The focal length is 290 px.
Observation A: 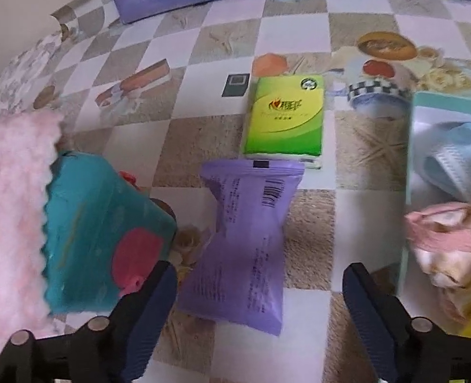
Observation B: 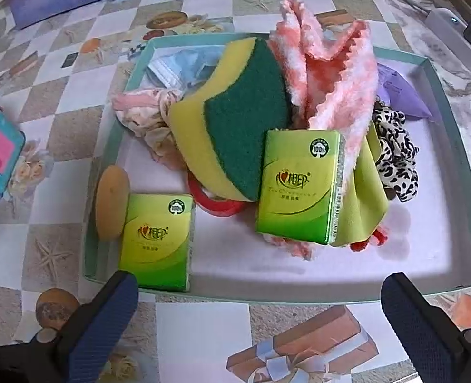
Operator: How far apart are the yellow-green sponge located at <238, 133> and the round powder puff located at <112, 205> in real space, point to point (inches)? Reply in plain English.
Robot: The vector from the yellow-green sponge located at <238, 133> to the round powder puff located at <112, 205> has a length of 3.6 inches.
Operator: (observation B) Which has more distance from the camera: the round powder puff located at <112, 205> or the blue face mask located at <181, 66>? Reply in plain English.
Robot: Comparing how far the blue face mask located at <181, 66> and the round powder puff located at <112, 205> are from the camera, the farther is the blue face mask.
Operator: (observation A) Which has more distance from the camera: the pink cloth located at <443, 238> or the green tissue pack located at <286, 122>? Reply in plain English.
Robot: Seen from the camera, of the green tissue pack located at <286, 122> and the pink cloth located at <443, 238> the further one is the green tissue pack.
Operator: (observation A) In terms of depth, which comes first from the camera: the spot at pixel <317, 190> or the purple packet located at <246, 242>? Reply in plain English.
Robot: Checking the spot at pixel <317, 190> against the purple packet located at <246, 242>, the one with less depth is the purple packet located at <246, 242>.
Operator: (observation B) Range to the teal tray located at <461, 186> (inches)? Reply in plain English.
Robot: From the lens, the teal tray located at <461, 186> is about 7.7 inches away.
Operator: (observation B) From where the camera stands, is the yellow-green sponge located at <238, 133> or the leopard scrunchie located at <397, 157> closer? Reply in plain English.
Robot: Weighing the yellow-green sponge located at <238, 133> against the leopard scrunchie located at <397, 157> for camera distance, the nearer is the yellow-green sponge.
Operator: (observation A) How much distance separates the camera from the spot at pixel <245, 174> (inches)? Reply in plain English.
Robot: The distance between the lens and the spot at pixel <245, 174> is 6.5 inches.
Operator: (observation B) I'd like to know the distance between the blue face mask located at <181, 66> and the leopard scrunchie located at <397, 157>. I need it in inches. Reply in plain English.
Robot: The distance of the blue face mask located at <181, 66> from the leopard scrunchie located at <397, 157> is about 7.5 inches.
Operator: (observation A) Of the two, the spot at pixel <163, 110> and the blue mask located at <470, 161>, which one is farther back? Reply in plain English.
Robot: Of the spot at pixel <163, 110> and the blue mask located at <470, 161>, the one farther from the camera is the spot at pixel <163, 110>.
